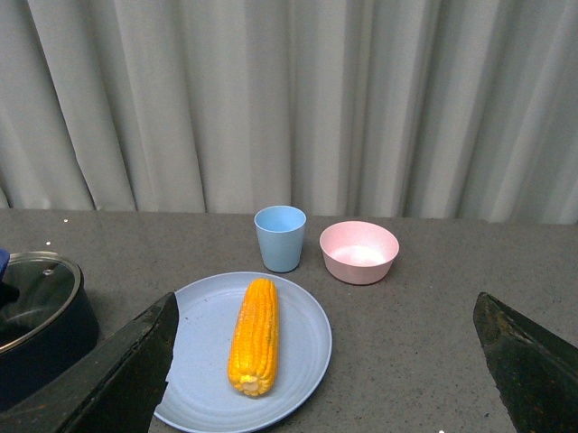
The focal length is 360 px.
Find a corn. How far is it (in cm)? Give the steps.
Pixel: (256, 337)
Edge pixels: (233, 335), (278, 338)
Apparent size = √((278 − 233)² + (338 − 335)²) = 45 px
Physical size ≈ 5.0 cm
Distance = focal length × physical size / apparent size = 360 × 5.0 / 45 = 40.0 cm
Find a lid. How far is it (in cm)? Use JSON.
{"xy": [41, 281], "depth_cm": 45.6}
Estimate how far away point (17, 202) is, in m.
0.756
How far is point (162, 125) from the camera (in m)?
0.620
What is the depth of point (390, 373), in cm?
40.2
